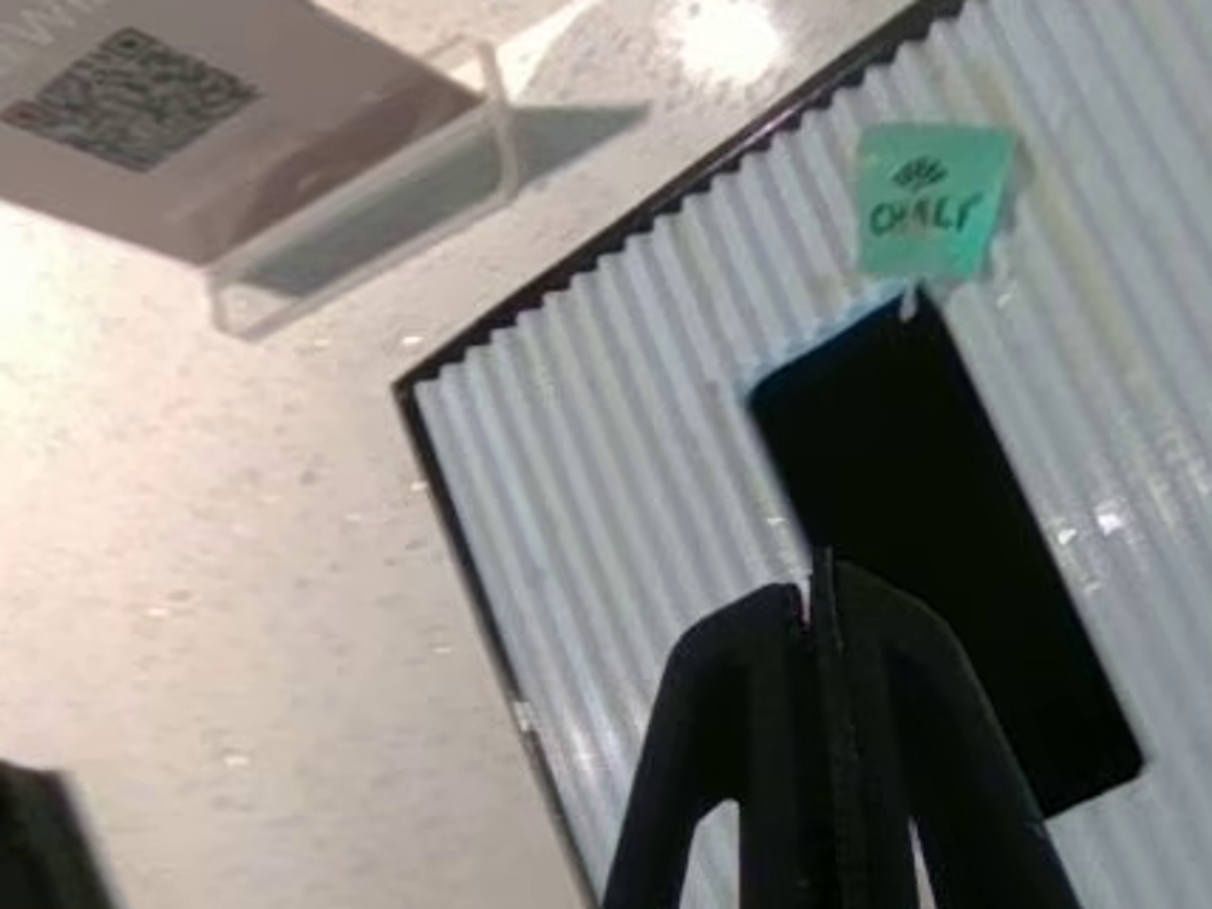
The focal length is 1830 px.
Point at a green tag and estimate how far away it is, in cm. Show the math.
Location: (924, 159)
Edges: (930, 275), (936, 125)
Apparent span = sqrt((936 - 930)^2 + (275 - 125)^2) = 150 px
Physical span ≈ 1.9 cm
Depth = focal length * physical span / apparent span = 1830 * 1.9 / 150 = 23.2 cm
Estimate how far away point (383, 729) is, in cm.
47.0
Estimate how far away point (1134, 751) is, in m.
0.216
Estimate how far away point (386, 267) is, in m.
0.465
